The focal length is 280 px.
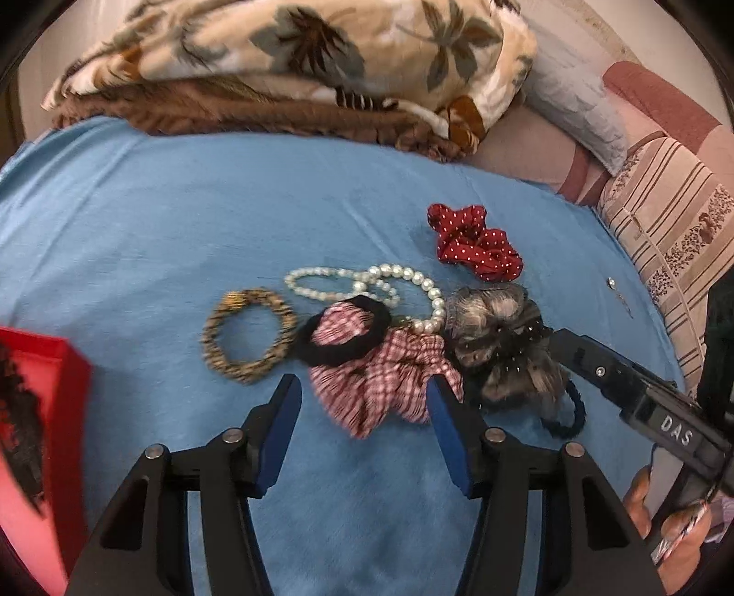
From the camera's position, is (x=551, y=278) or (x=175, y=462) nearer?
(x=175, y=462)

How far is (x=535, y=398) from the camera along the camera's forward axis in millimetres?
136

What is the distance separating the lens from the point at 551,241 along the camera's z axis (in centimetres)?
33.2

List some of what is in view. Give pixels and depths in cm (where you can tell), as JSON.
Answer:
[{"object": "black hair tie", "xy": [344, 334]}, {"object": "leopard-print ring", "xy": [250, 342]}, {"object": "red-checked scrunchie", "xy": [390, 380], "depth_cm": 13.5}, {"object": "red dotted scrunchie", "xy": [472, 247], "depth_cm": 21.1}, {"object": "grey furry scrunchie", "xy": [504, 348], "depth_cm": 16.4}, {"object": "red tray", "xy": [69, 390]}]

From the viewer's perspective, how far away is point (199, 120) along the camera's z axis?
0.28 metres

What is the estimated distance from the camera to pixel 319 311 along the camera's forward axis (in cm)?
18.4

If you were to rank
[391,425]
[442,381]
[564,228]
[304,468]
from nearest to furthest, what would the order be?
[442,381] → [304,468] → [391,425] → [564,228]

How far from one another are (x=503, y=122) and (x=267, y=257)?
44.8 centimetres

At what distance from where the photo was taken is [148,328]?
142 millimetres

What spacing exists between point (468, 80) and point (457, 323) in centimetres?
37.0

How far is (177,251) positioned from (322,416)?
161 mm

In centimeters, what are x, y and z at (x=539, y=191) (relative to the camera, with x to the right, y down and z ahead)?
(33.5, -22.4, 43.2)

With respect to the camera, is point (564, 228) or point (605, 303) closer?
point (605, 303)

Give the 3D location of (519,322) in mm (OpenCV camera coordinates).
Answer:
(108, 10, 176)

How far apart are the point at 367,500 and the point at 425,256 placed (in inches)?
7.65

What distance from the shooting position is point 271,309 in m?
0.17

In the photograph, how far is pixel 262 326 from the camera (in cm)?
16.7

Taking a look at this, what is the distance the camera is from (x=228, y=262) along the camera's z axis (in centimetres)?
18.5
